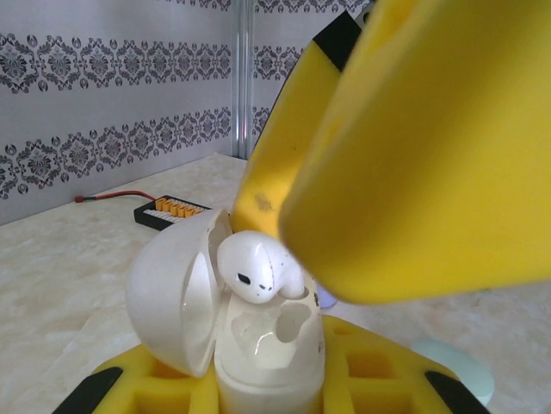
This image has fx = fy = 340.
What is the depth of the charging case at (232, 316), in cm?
6.1
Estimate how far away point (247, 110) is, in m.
0.819
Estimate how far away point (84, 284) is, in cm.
35.8
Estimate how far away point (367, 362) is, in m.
0.069
